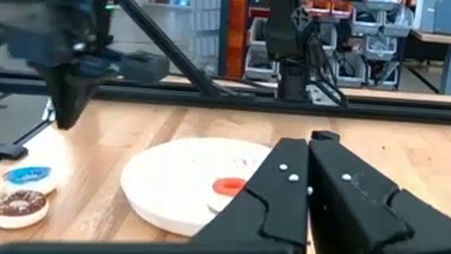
Operator: How far to the left or right of where the gripper is pointing is the donut near [21, 206]? Use a full sentence.
Robot: Relative to the jaws, the side-to-side position of the donut near [21, 206] is 23.6 centimetres to the left.
Operator: How much farther forward along the tool axis is the donut near [21, 206] than the fingertips? Use a full sentence.
Robot: The along-axis distance from the fingertips to the donut near [21, 206] works out to 25.3 centimetres.
Operator: To center the gripper's aim on the donut near [21, 206], which vertical direction in the camera picture? Use a full sentence.
Robot: Seen from the hand camera, aiming at the donut near [21, 206] calls for a shift down.
